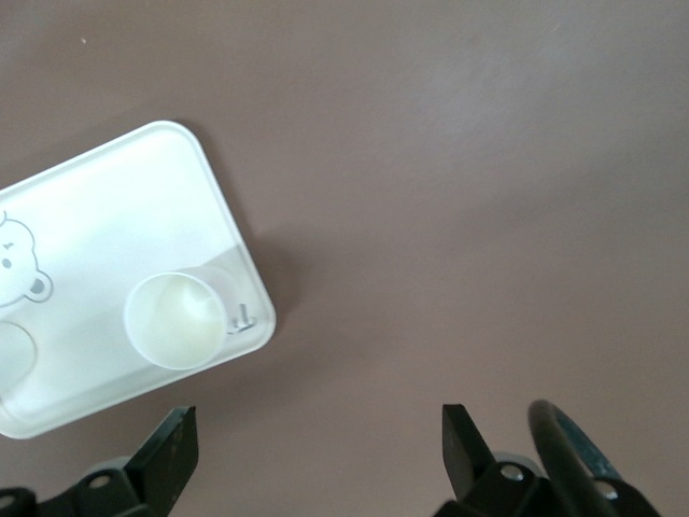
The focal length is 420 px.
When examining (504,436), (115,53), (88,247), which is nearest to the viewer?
(115,53)

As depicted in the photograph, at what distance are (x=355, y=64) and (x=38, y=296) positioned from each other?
1.192 ft

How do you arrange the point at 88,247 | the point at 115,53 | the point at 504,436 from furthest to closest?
the point at 504,436
the point at 88,247
the point at 115,53

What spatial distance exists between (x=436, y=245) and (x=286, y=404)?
0.694 feet

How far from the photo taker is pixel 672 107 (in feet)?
1.159

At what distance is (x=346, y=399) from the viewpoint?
0.406 metres

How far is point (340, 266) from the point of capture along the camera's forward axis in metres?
0.384

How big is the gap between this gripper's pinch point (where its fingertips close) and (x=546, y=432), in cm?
8.4

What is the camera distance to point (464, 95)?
1.167 feet

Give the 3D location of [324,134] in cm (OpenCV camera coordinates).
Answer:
(-2.0, -11.0, 36.4)

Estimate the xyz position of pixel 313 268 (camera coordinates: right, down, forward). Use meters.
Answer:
(-0.031, 0.008, 0.384)

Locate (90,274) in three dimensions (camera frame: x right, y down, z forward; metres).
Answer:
(-0.239, 0.013, 0.386)

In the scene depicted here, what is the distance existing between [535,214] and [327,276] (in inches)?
7.68

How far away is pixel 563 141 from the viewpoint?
0.360 meters

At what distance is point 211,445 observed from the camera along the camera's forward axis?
0.419 m

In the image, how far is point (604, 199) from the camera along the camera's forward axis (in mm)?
368

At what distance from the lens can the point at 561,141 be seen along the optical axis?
360mm

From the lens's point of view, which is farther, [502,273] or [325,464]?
[325,464]

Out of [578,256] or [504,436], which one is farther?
[504,436]

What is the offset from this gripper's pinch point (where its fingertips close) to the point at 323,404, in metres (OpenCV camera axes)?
(-0.012, 0.082, 0.244)

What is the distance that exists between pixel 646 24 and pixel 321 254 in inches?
13.15

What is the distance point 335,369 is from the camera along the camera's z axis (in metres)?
0.401

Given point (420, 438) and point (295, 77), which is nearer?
point (295, 77)

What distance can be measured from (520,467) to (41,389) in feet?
1.528

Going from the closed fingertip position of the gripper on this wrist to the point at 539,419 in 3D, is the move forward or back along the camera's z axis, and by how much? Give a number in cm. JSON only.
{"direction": "back", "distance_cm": 4.2}

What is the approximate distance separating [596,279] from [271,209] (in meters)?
0.304

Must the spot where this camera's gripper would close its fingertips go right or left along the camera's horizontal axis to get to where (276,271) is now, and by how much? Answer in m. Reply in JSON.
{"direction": "left", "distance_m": 0.055}
